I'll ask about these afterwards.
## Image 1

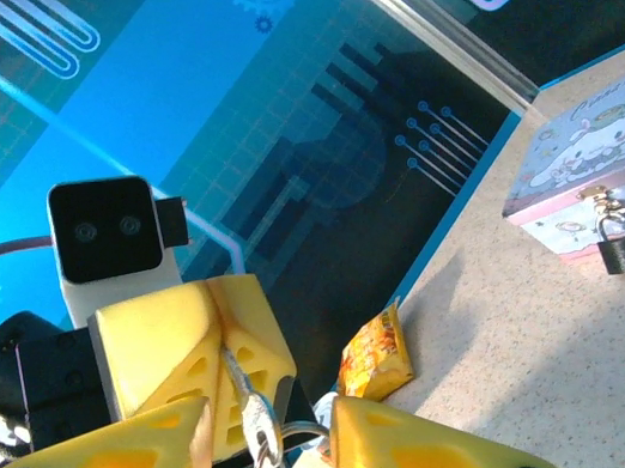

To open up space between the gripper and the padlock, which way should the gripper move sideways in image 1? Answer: left
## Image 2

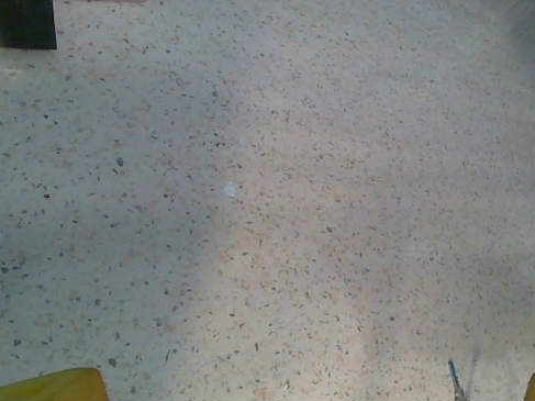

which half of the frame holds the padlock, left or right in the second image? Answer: left
